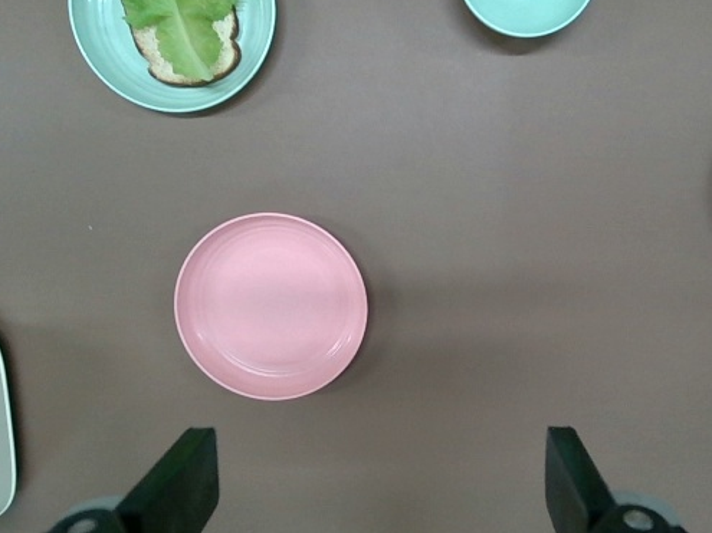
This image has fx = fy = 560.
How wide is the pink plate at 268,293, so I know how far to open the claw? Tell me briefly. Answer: Measured across, the pink plate at 268,293 comes to 19.7 cm.
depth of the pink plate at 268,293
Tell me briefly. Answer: The pink plate at 268,293 lies at roughly 59.4 cm from the camera.
